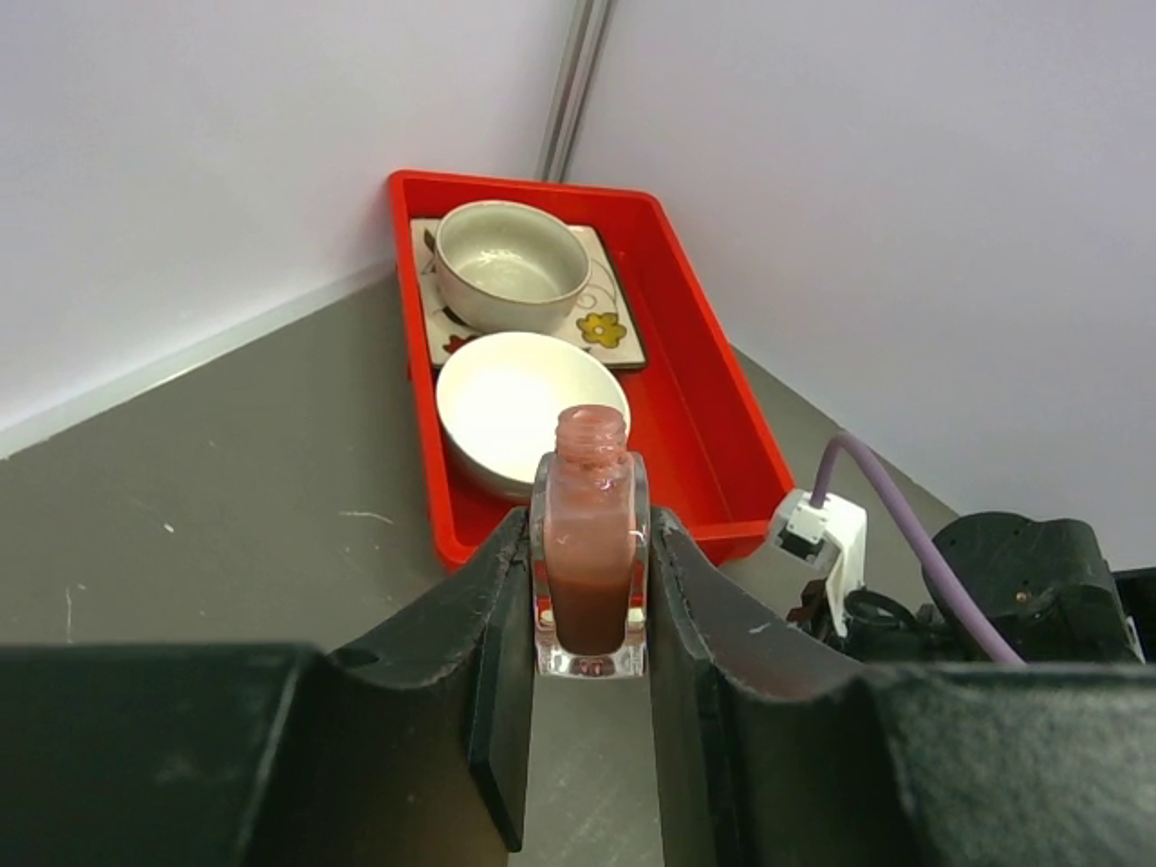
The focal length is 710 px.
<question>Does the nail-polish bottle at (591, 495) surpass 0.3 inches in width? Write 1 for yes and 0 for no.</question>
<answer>1</answer>
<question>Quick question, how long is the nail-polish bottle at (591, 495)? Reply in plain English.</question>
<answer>Lengthwise, the nail-polish bottle at (591, 495) comes in at around 1.9 inches.</answer>
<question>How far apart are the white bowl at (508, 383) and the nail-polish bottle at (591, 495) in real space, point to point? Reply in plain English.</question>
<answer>Between the white bowl at (508, 383) and the nail-polish bottle at (591, 495), the distance is 19.2 inches.</answer>
